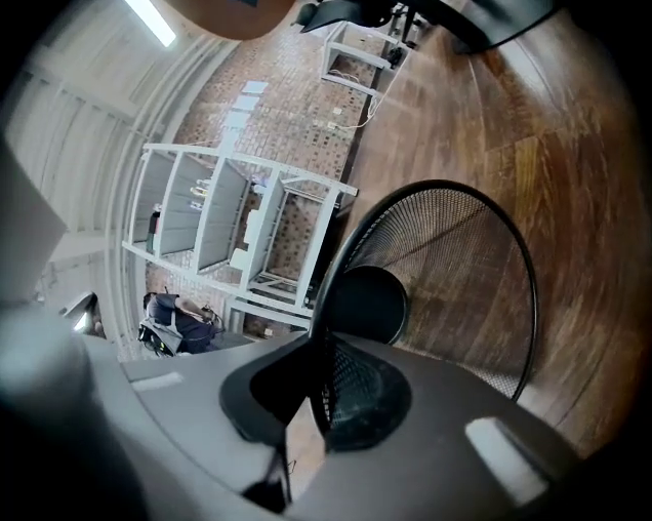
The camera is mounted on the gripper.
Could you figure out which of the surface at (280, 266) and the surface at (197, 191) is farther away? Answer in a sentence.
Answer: The surface at (280, 266) lies farther out.
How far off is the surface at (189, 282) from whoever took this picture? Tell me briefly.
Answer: 129.5 centimeters.
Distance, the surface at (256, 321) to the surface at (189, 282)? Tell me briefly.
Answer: About 83.1 centimeters apart.
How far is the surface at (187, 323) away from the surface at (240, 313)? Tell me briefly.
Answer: Close to 39.8 centimeters.
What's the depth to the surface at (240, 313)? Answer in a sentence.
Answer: It's about 108.4 centimeters away.
